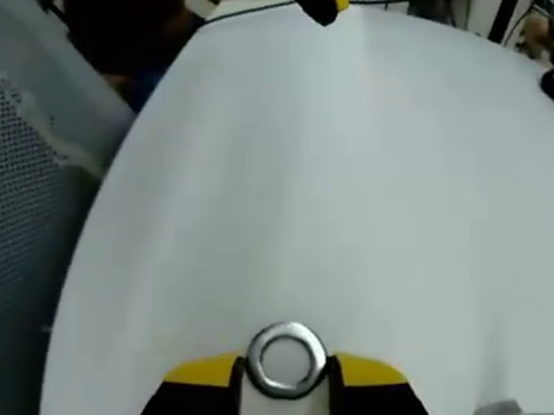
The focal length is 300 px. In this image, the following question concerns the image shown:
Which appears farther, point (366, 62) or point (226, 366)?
point (366, 62)

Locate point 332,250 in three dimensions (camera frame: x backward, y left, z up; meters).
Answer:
(-0.147, -0.028, -0.021)

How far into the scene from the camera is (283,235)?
152mm

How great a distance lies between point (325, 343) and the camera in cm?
12.3

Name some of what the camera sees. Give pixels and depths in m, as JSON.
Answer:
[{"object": "washer", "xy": [257, 363], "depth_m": 0.116}]

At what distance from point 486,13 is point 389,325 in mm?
2113

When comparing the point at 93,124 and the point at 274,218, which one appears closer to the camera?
the point at 274,218

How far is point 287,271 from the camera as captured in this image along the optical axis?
0.464ft

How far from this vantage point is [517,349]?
0.111 metres

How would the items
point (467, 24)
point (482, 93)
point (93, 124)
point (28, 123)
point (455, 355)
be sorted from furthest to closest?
point (467, 24), point (482, 93), point (93, 124), point (28, 123), point (455, 355)

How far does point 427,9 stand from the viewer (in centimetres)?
152.6

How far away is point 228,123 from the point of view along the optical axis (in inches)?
7.71

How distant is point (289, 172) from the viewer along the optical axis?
17.2 centimetres

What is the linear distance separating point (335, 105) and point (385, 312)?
14.4 centimetres

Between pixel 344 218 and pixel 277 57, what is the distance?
16.5cm

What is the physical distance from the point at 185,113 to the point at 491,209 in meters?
0.219

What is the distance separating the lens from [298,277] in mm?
140

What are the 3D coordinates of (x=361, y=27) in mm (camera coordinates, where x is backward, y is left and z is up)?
(-276, -91, 198)
